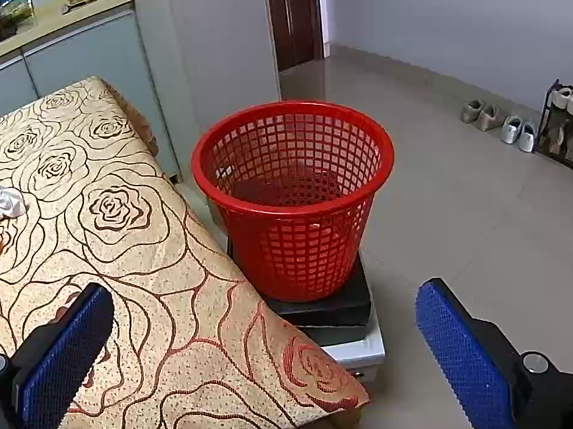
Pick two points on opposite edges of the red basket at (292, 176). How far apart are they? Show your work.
Real size: about 18.7 cm
Edges: (192, 155), (364, 224)
Apparent size = sqrt((364 - 192)^2 + (224 - 155)^2) = 185 px
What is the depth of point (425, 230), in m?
1.12
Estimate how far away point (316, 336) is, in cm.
46.8
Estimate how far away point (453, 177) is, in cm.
129.4
